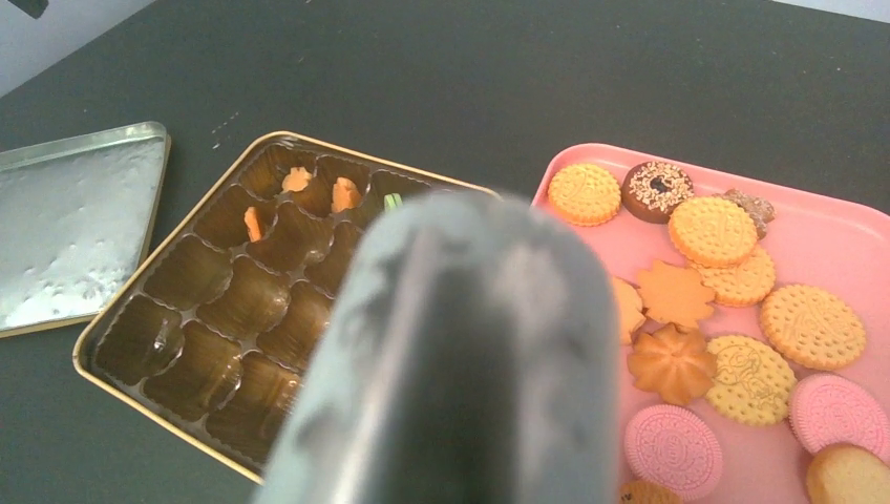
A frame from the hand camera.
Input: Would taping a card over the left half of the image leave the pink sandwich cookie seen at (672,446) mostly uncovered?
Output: yes
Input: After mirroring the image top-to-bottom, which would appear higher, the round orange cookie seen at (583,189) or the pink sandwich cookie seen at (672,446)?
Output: the pink sandwich cookie
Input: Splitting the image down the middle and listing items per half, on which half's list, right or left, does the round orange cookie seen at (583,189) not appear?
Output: left
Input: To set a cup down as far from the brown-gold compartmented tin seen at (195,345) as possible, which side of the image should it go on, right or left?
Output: right
